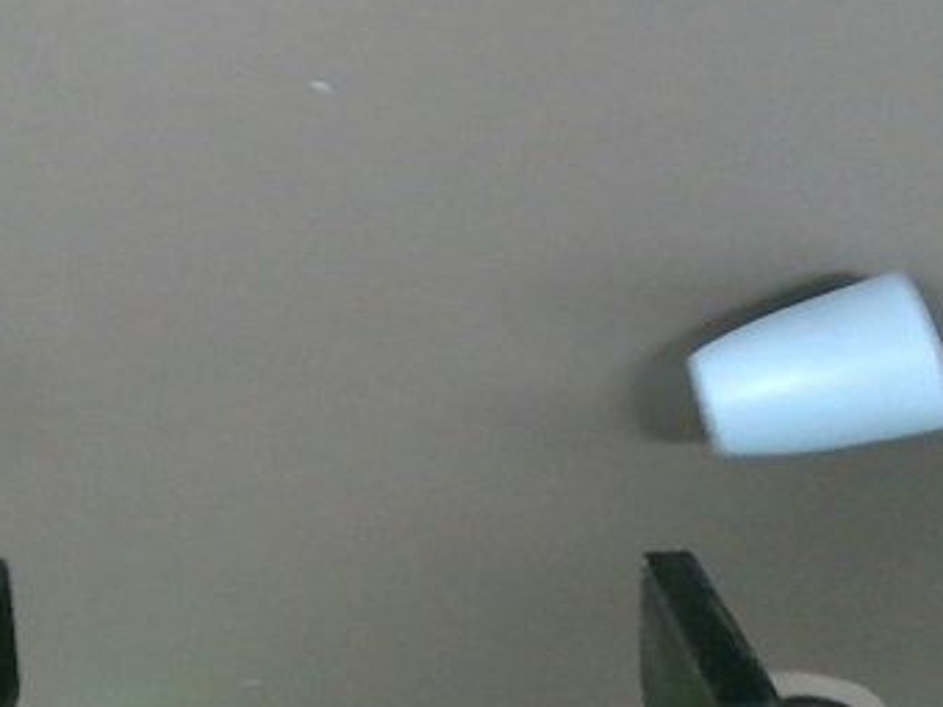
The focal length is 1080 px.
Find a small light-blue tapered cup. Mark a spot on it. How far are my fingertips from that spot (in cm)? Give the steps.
Where the fingertips would meet: at (332, 626), depth ≈ 16.4 cm
Small light-blue tapered cup: at (838, 372), depth ≈ 49.5 cm
Ahead = object depth − fingertip depth = 49.5 − 16.4 = 33.1 cm
Right of the fingertips ≈ 21.3 cm
Down from the fingertips ≈ 0.8 cm
Straight-line distance = √(ahead² + right² + down²) = √(33.1² + 21.3² + 0.8²) = 39.4 cm
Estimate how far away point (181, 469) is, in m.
0.594
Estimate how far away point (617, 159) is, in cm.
54.2
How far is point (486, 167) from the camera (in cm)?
54.6
